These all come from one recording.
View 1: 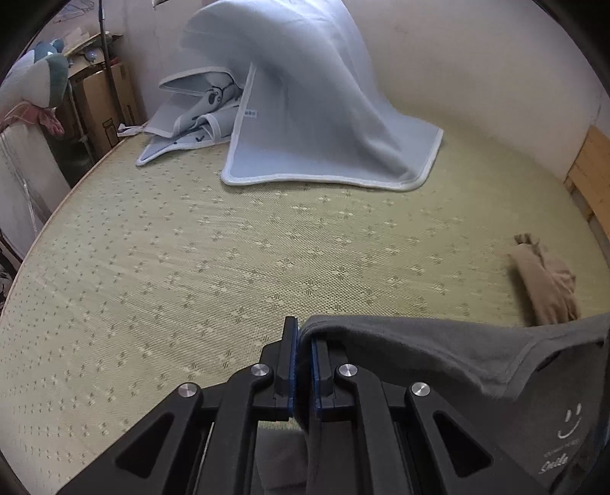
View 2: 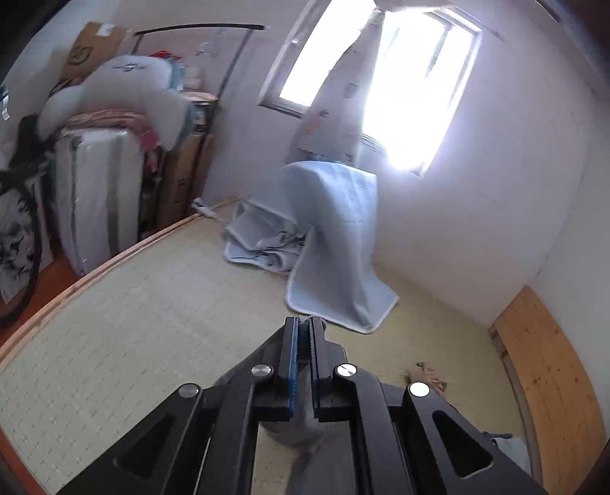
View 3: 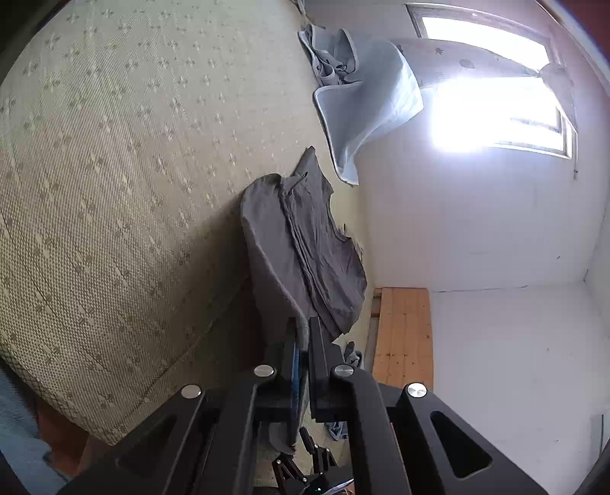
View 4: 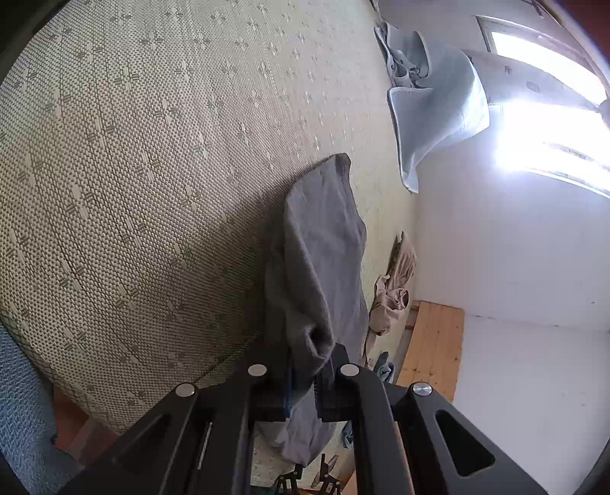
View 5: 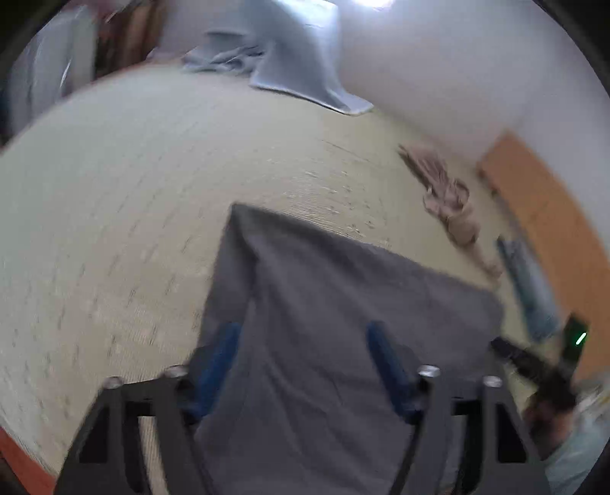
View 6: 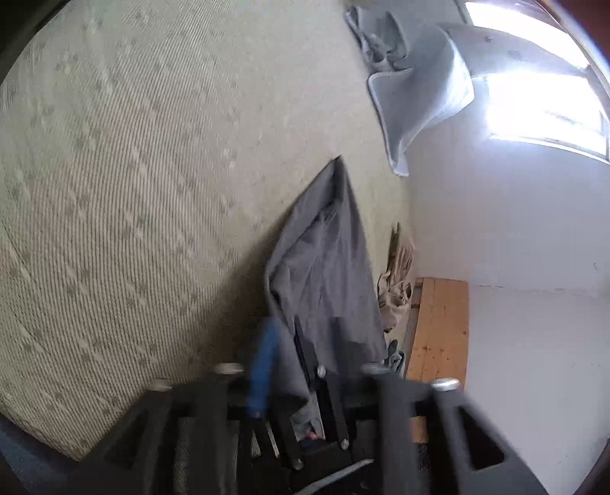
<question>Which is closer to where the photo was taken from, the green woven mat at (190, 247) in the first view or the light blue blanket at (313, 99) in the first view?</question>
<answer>It's the green woven mat.</answer>
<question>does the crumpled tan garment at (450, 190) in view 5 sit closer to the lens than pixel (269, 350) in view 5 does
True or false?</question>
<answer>false</answer>
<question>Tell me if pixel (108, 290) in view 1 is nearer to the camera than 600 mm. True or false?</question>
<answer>true</answer>
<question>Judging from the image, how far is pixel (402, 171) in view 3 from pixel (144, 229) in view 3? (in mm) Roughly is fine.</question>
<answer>Best guess: 1435 mm.</answer>
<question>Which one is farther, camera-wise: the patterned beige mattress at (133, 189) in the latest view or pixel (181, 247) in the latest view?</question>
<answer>Pixel (181, 247) in the latest view is further.</answer>
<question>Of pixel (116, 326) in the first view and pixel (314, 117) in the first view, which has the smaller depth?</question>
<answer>Pixel (116, 326) in the first view is nearer.</answer>
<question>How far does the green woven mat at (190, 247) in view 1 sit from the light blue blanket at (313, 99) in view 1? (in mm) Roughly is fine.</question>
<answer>Straight line: 355 mm.</answer>
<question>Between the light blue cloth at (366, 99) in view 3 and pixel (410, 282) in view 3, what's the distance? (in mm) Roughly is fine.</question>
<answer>I'd say 1411 mm.</answer>
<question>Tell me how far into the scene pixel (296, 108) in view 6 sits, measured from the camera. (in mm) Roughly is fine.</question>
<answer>188 mm.</answer>
